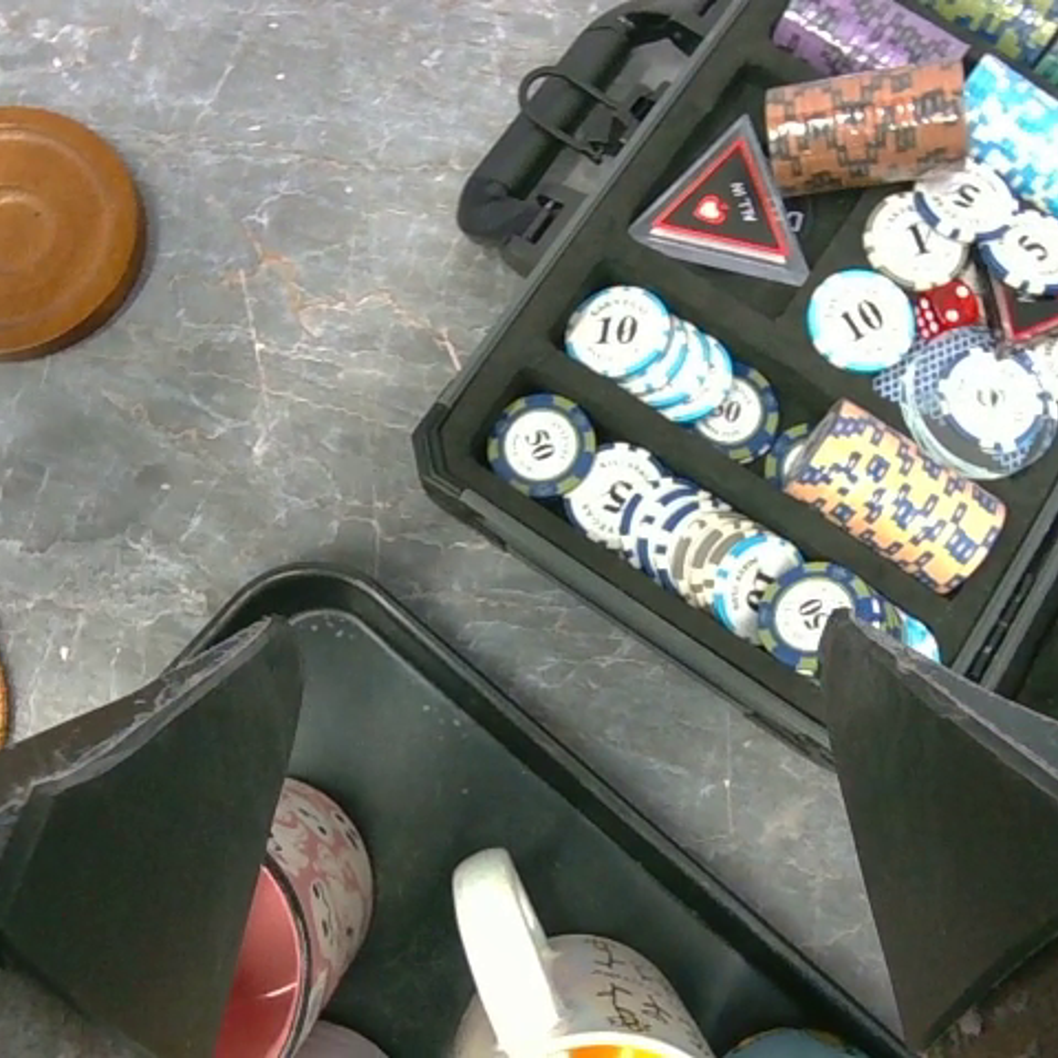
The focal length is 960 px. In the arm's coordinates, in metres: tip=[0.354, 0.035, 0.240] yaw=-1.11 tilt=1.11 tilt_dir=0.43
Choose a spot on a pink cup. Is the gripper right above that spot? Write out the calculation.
Pink cup: at (309, 913)
Where the gripper would land: (526, 701)
Error right in the image ≈ -0.059 m
Error up in the image ≈ -0.060 m
Image right, in the arm's axes = (cos(yaw), sin(yaw)) = (cos(-1.11), sin(-1.11)) = (0.445, -0.896)
Image up, in the arm's axes = (-sin(yaw), cos(yaw)) = (0.896, 0.445)
Move = error right · image right + error up · image up = -0.059 · (0.445, -0.896) + (-0.060) · (0.896, 0.445) = (-0.080, 0.026) m
New position = tip + move = (0.354, 0.035) + (-0.080, 0.026) = (0.274, 0.061) m
Length of the move = √((-0.080)² + 0.026²) = 0.084 m
Lined up (within 0.02 m)? 0.084 ≥ 0.02, so no
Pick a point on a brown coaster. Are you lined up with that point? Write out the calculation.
Brown coaster: at (5, 221)
Where the gripper would land: (526, 701)
Error right in the image ≈ -0.218 m
Error up in the image ≈ 0.194 m
Image right, in the arm's axes = (cos(yaw), sin(yaw)) = (cos(-1.11), sin(-1.11)) = (0.445, -0.896)
Image up, in the arm's axes = (-sin(yaw), cos(yaw)) = (0.896, 0.445)
Move = error right · image right + error up · image up = -0.218 · (0.445, -0.896) + 0.194 · (0.896, 0.445) = (0.077, 0.282) m
New position = tip + move = (0.354, 0.035) + (0.077, 0.282) = (0.431, 0.317) m
Length of the move = √(0.077² + 0.282²) = 0.292 m
Lined up (within 0.02 m)? 0.292 ≥ 0.02, so no
